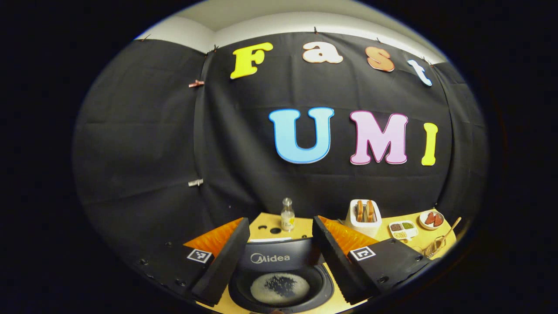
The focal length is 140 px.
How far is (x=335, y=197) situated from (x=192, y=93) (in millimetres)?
1149

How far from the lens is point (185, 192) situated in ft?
2.227

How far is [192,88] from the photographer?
69.0 centimetres

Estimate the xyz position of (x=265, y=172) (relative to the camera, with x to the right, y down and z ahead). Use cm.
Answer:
(-7.7, 7.9, 74.6)

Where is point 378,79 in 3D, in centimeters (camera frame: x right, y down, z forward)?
(56.2, -51.8, 50.9)

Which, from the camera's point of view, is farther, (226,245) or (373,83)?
(373,83)

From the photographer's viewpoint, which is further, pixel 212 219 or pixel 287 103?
pixel 212 219

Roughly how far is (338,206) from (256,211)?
0.486 m

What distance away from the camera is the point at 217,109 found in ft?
2.459

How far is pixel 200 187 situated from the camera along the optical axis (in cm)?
79.1

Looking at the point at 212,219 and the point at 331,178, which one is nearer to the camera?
the point at 331,178

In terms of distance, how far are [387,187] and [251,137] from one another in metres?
0.834

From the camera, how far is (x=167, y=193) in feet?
1.835

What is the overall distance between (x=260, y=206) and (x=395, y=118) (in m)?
0.980

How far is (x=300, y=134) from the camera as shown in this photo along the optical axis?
2.224 ft

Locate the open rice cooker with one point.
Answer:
[281,285]

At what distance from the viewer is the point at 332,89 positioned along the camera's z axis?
0.598 meters

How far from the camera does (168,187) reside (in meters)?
0.576
